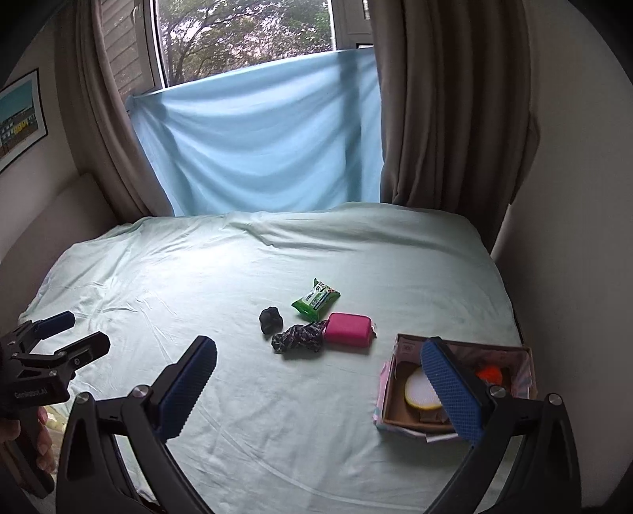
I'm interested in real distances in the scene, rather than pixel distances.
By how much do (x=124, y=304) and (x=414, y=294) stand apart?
84.2cm

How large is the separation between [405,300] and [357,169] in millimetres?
590

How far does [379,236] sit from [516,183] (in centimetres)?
54.8

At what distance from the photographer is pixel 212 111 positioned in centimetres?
77.5

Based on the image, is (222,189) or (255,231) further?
(222,189)

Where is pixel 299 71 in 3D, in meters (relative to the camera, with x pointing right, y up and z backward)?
(-0.057, 0.697, -0.651)

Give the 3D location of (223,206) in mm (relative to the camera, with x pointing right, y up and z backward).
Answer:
(-438, 299, -1073)

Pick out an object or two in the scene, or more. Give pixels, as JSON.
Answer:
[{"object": "cardboard box", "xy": [399, 419]}]

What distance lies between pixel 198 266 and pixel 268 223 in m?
0.254

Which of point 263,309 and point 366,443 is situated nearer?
point 366,443

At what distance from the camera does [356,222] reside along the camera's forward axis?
68.9 centimetres

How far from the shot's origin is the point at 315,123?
0.783m

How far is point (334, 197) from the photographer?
0.988 metres

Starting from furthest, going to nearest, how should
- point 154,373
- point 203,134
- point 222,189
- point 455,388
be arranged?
1. point 222,189
2. point 203,134
3. point 154,373
4. point 455,388

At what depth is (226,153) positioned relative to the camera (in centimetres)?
90.3

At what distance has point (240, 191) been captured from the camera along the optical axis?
1.015 meters

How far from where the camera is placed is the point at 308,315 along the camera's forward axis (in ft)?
1.701

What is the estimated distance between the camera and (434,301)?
0.512 meters
